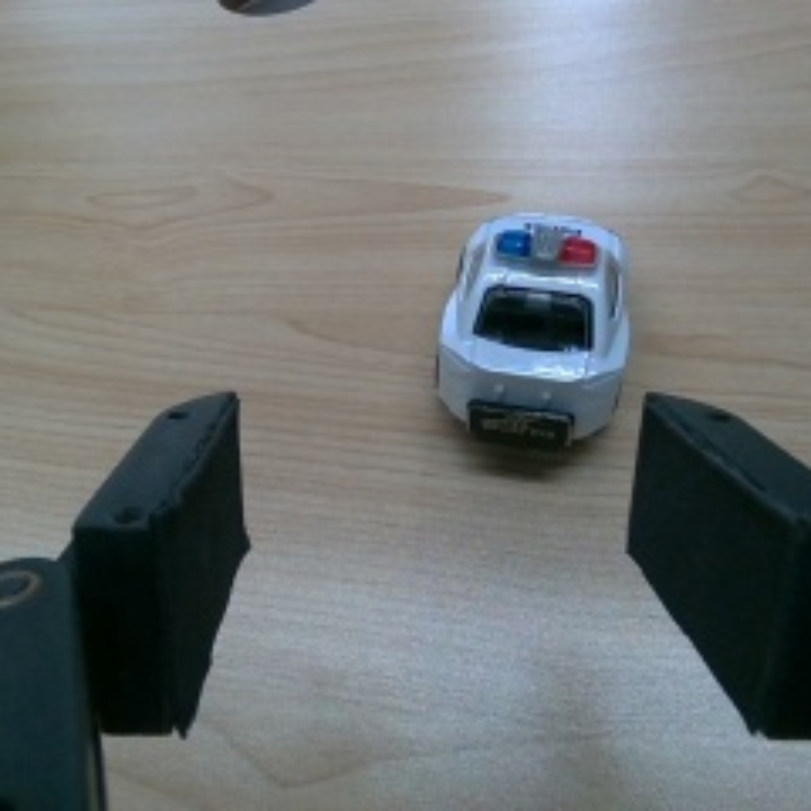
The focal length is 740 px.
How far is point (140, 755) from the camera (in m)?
0.140
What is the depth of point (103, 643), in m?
0.071
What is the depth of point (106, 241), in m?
0.224
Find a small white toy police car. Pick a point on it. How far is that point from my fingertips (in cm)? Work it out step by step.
Where the fingertips would meet: pixel (432, 447), depth ≈ 11.2 cm
Small white toy police car: pixel (535, 332), depth ≈ 15.5 cm
Forward = object depth − fingertip depth = 15.5 − 11.2 = 4.3 cm
Right of the fingertips ≈ 2.5 cm
Down from the fingertips ≈ -2.2 cm
Straight-line distance = √(forward² + right² + down²) = √(4.3² + 2.5² + (-2.2)²) = 5.4 cm
